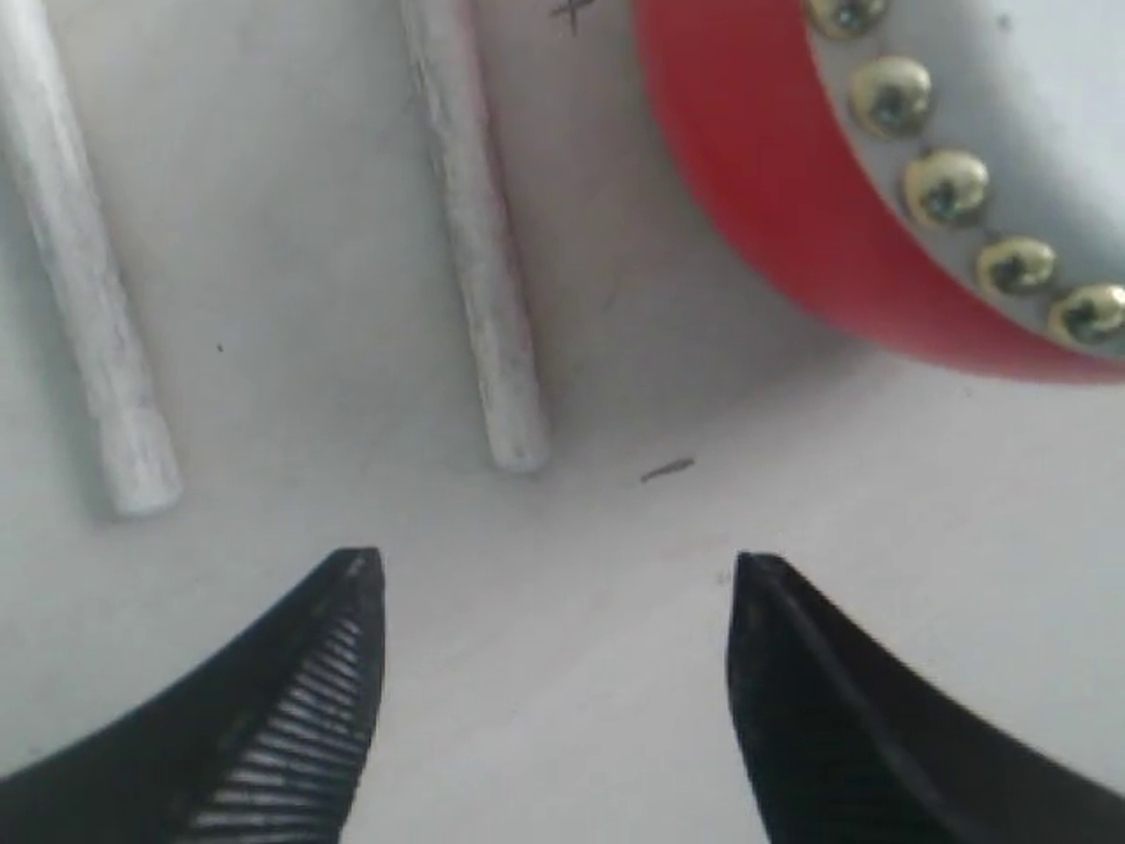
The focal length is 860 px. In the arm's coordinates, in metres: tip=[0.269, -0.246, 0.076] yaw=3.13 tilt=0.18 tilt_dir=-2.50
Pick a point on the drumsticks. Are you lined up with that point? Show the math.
Drumsticks: pixel (484, 247)
Spot straight below the gripper: (513, 430)
Gap right in the image: about -0.005 m
Gap up in the image: about 0.042 m
Image right, in the arm's axes = (cos(yaw), sin(yaw)) = (cos(3.13), sin(3.13)) = (-1.000, 0.012)
Image up, in the arm's axes = (-sin(yaw), cos(yaw)) = (-0.012, -1.000)
Move = gap right * image right + gap up * image up = -0.005 * (-1.000, 0.012) + 0.042 * (-0.012, -1.000) = (0.004, -0.042) m
Goal = tip + move = (0.269, -0.246) + (0.004, -0.042) = (0.273, -0.288) m
Length of the move = sqrt(0.004^2 + (-0.042)^2) = 0.042 m
Lined up (within 0.02 m)? 0.042 >= 0.02, so no
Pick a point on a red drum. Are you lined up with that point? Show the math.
Red drum: pixel (758, 194)
Spot straight below the gripper: (513, 430)
Gap right in the image: about 0.033 m
Gap up in the image: about 0.055 m
Image right, in the arm's axes = (cos(yaw), sin(yaw)) = (cos(3.13), sin(3.13)) = (-1.000, 0.012)
Image up, in the arm's axes = (-sin(yaw), cos(yaw)) = (-0.012, -1.000)
Move = gap right * image right + gap up * image up = 0.033 * (-1.000, 0.012) + 0.055 * (-0.012, -1.000) = (-0.034, -0.055) m
Goal = tip + move = (0.269, -0.246) + (-0.034, -0.055) = (0.235, -0.301) m
Length of the move = sqrt((-0.034)^2 + (-0.055)^2) = 0.065 m
Lined up (within 0.02 m)? 0.065 >= 0.02, so no
